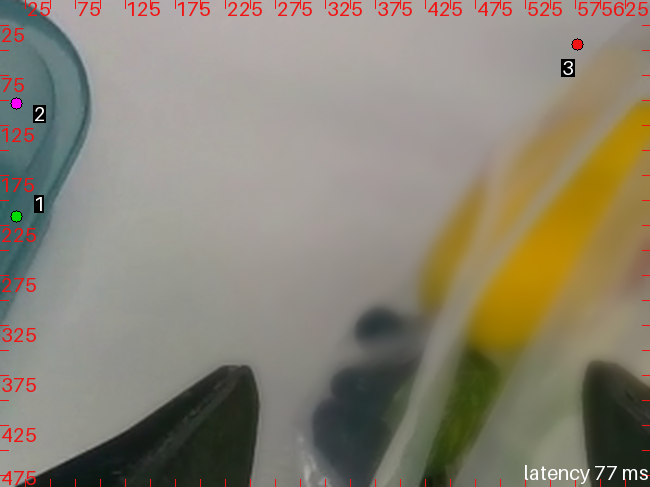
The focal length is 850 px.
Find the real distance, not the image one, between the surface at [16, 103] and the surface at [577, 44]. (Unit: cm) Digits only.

34.6

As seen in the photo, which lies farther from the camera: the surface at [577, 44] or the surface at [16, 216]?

surface at [577, 44]

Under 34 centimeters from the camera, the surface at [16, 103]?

no

